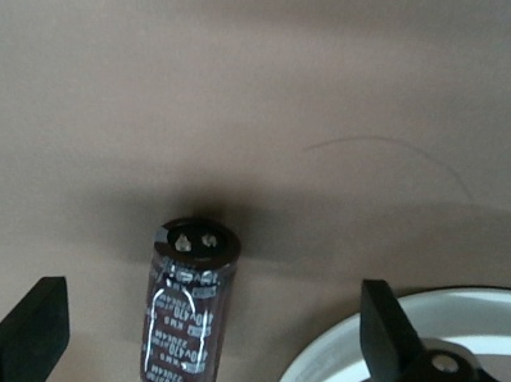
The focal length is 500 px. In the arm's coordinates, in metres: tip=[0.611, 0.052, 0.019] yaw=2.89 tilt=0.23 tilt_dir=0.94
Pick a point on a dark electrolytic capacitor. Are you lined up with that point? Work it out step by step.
Dark electrolytic capacitor: pixel (197, 250)
Spot straight below the gripper: (214, 306)
Error right in the image: about -0.006 m
Error up in the image: about 0.016 m
Image right, in the arm's axes = (cos(yaw), sin(yaw)) = (cos(2.89), sin(2.89)) = (-0.969, 0.249)
Image up, in the arm's axes = (-sin(yaw), cos(yaw)) = (-0.249, -0.969)
Move = error right * image right + error up * image up = -0.006 * (-0.969, 0.249) + 0.016 * (-0.249, -0.969) = (0.002, -0.017) m
Goal = tip + move = (0.611, 0.052) + (0.002, -0.017) = (0.613, 0.035) m
Length of the move = sqrt(0.002^2 + (-0.017)^2) = 0.017 m
Lined up (within 0.02 m)? 0.017 < 0.02, so yes
